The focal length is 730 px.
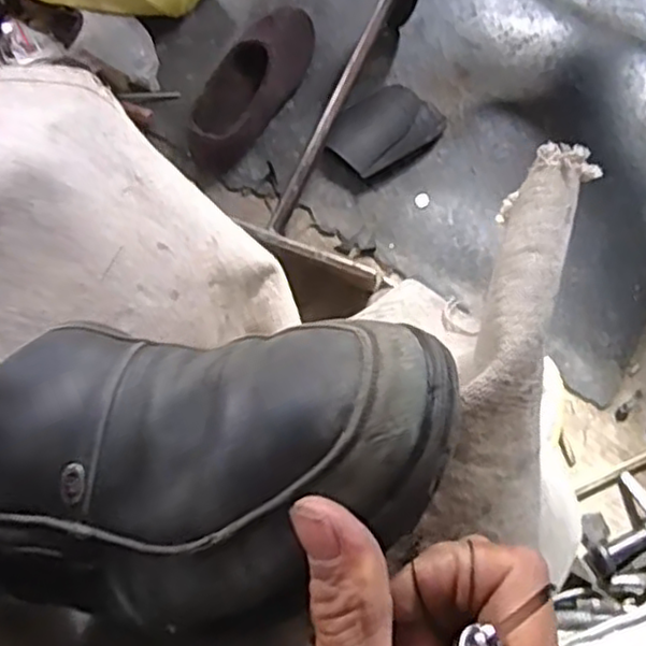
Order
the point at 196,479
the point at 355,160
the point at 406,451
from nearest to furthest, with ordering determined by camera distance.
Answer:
the point at 406,451 < the point at 196,479 < the point at 355,160

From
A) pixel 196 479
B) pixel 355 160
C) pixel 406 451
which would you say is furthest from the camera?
pixel 355 160

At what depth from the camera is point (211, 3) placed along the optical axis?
0.829 m

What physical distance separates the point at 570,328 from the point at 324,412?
0.587m

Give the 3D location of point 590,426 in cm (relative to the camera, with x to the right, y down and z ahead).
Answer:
(26.7, 9.4, 75.2)

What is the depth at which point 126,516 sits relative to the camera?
262 millimetres

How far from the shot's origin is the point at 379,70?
82.5cm

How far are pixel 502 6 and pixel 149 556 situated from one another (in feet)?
2.593

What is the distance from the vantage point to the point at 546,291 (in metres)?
0.271

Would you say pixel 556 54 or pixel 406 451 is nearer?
pixel 406 451

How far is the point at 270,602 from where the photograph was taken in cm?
25.5

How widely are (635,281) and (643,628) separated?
0.319 metres

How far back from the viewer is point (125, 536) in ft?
0.859

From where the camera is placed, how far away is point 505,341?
0.872 feet

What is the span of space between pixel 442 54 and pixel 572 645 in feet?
2.000

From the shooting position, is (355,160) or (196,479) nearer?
(196,479)

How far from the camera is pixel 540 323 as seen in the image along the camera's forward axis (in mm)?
268

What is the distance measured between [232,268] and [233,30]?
46.8 centimetres

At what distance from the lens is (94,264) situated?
0.408 m

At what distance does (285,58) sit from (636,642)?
64.4 cm

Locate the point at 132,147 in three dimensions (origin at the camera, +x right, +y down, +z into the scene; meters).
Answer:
(-0.116, -0.110, 0.436)

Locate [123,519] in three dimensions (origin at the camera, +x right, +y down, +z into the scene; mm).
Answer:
(-67, 62, 263)
